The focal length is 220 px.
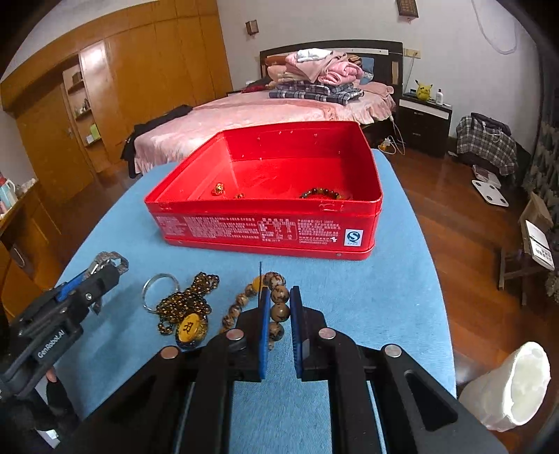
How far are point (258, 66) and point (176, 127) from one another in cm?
234.1

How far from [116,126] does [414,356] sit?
3409 millimetres

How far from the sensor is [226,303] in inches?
7.19

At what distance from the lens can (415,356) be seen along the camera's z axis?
4.76 inches

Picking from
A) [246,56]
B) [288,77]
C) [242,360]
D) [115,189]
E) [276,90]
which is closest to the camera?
[242,360]

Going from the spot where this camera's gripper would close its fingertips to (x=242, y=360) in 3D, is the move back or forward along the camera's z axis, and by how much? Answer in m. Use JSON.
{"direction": "back", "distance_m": 0.066}

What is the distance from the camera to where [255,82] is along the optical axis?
2.152m

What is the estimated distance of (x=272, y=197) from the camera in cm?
28.7

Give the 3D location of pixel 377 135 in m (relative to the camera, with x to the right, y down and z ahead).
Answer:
(0.784, -0.830, 1.459)

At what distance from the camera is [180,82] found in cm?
236.3

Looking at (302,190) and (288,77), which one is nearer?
(302,190)

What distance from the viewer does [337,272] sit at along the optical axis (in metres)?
0.191

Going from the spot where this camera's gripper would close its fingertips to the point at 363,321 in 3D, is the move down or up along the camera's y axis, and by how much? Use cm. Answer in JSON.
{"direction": "down", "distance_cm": 2.9}

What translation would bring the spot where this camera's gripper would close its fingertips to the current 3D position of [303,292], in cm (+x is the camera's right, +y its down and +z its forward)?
(1.9, 1.0, 5.2)

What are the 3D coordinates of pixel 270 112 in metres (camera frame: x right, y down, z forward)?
(-0.045, -0.614, 0.922)

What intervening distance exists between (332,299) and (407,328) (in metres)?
0.070

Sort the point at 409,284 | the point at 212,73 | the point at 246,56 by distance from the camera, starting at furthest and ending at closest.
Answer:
the point at 212,73, the point at 246,56, the point at 409,284

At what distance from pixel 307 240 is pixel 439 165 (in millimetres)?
1813

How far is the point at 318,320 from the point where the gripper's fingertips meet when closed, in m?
0.047

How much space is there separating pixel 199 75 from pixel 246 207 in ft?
12.070

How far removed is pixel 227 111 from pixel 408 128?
147.8cm

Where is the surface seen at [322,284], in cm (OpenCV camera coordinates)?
(3.8, 4.1, 18.5)

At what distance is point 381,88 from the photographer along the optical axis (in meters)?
1.474

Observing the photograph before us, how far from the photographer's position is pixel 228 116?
1.001 m

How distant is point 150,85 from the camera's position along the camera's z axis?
2.049 m

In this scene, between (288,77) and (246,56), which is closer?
(288,77)
